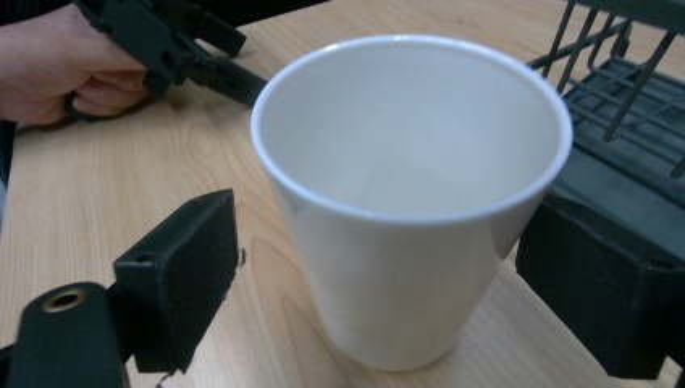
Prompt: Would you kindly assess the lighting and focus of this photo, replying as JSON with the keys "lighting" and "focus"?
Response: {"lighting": "soft indoor light, somewhat dim", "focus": "slightly soft, but the main objects are clear"}

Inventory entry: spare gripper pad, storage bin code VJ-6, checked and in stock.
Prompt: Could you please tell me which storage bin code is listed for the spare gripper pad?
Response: Bin code VJ-6.

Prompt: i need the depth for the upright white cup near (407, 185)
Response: 14.2cm from the camera.

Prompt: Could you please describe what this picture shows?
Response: A plain white cup stands on a light wood-grain table between two dark gripper fingers, with a dark wire rack on the right and a hand holding a black device at the upper left.

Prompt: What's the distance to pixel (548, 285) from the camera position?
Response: Its depth is about 8.3cm.

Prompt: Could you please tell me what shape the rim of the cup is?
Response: The rim of the cup is round.

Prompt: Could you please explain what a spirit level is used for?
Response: A spirit level is used to check whether a surface is perfectly horizontal or vertical.

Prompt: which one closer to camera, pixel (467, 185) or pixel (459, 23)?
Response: Looks like pixel (467, 185).

